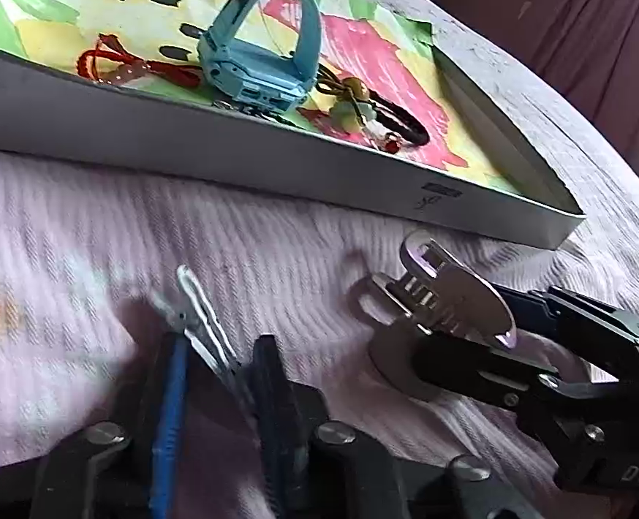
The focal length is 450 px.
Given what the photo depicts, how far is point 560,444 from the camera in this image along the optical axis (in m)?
0.12

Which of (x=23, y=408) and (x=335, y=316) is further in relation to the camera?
(x=335, y=316)

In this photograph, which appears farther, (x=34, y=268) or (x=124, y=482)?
(x=34, y=268)

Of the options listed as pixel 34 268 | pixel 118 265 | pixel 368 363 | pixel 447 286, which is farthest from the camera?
pixel 447 286

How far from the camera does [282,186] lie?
163 millimetres

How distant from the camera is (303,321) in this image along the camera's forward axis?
0.14m

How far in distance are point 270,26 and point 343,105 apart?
4.90 inches

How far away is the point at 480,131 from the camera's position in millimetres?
361

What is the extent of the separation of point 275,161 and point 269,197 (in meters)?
0.02

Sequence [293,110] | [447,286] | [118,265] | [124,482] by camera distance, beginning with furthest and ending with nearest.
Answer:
[293,110]
[447,286]
[118,265]
[124,482]

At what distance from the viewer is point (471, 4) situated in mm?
1263

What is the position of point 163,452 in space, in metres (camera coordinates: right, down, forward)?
(-0.026, 0.034, 0.070)

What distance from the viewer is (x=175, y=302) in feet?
0.37

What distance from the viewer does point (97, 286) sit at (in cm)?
10.1

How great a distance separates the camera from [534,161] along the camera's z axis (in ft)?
1.05

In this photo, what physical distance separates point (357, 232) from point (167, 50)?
0.13 metres

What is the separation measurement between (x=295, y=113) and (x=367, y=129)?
0.150 ft

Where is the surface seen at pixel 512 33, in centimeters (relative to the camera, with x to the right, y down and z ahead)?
(61.7, -64.9, 114.7)

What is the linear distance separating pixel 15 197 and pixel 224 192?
73 mm

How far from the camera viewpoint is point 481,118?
362 millimetres

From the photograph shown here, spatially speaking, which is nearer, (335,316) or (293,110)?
(335,316)

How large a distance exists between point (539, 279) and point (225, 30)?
21.8 cm

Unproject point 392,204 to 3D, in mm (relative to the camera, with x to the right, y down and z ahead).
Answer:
(32, -23, 191)
